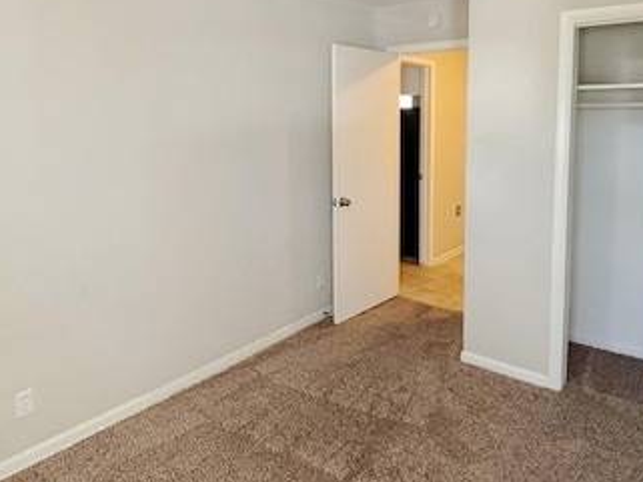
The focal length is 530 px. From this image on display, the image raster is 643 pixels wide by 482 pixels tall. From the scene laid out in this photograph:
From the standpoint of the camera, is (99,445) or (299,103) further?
(299,103)

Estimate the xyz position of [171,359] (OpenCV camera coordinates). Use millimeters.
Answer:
(-845, 637, 3213)

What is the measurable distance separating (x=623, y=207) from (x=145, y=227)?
2.99 meters

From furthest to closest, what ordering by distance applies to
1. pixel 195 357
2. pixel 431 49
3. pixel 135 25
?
1. pixel 431 49
2. pixel 195 357
3. pixel 135 25

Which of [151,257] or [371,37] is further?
[371,37]

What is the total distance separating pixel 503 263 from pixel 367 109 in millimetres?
1607

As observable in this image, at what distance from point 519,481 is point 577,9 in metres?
2.32

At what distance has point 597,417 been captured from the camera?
2.88 metres

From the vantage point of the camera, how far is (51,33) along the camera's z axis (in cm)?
238

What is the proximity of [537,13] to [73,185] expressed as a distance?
2583 mm

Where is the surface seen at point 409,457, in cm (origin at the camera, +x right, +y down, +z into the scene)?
(42, 98, 264)

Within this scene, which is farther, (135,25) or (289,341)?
(289,341)

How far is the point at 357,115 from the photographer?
3.94 m

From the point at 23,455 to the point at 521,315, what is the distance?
8.71ft

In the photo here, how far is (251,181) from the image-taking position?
346 cm

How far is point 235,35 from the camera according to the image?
317 centimetres

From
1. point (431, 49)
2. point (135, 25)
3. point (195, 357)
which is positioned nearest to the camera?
point (135, 25)

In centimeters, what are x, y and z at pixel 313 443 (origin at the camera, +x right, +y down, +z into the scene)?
(-3, 95, 275)

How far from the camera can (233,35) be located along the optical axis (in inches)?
124

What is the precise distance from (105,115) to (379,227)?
2368 mm

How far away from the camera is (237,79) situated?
10.6 ft

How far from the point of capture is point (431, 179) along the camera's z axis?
17.6ft

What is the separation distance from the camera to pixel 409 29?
4022 mm
